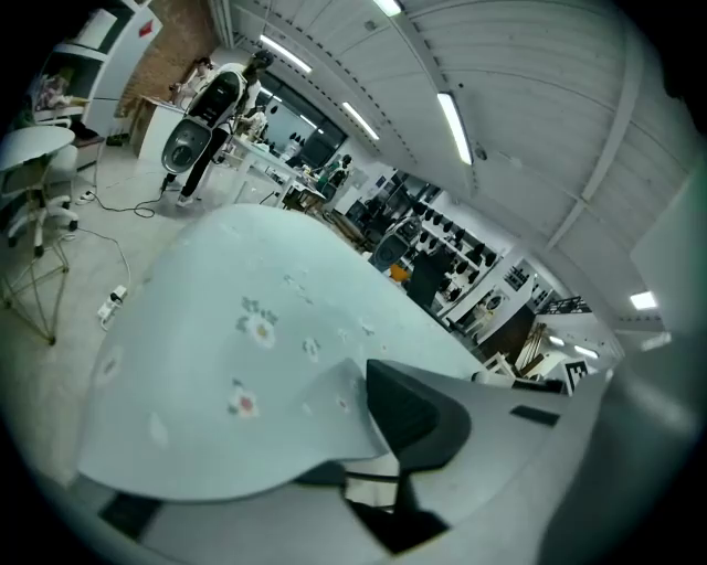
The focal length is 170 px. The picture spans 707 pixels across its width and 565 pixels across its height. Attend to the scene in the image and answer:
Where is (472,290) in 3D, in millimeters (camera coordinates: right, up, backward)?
(2230, -197, -2773)

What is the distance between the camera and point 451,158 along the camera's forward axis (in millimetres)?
2564

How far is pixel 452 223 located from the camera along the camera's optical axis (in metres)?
2.746

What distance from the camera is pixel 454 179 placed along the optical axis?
10.302ft

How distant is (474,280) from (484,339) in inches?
96.76

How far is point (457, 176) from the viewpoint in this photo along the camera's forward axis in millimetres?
2926

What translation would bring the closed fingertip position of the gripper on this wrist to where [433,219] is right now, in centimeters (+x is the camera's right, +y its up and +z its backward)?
(155.7, 128.1, -290.5)

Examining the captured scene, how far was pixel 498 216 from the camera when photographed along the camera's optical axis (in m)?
2.736

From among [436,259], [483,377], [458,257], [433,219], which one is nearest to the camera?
[483,377]

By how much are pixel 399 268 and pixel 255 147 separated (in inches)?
111.54

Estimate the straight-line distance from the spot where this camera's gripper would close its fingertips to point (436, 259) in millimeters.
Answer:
1335

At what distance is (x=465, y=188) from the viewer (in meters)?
2.895

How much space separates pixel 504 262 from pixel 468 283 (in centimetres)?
100.7

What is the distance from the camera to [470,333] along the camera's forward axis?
13.273 feet

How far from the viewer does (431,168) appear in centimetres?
351.8

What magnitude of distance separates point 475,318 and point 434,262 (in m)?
4.096

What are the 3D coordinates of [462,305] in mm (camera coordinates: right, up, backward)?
(2064, -476, -2852)

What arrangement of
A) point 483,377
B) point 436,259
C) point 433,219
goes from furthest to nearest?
point 433,219 > point 436,259 > point 483,377

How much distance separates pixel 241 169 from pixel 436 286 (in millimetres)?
1857

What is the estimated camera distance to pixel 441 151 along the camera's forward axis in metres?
2.616

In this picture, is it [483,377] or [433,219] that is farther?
[433,219]

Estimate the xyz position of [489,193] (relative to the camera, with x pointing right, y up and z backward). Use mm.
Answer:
(2700, 1744, -2552)

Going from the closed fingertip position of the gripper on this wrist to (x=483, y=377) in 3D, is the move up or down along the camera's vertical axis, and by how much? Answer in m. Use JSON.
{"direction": "down", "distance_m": 0.073}

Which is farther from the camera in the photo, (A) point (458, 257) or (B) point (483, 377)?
(A) point (458, 257)

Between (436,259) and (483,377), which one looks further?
(436,259)

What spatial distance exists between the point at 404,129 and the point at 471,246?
2845 mm
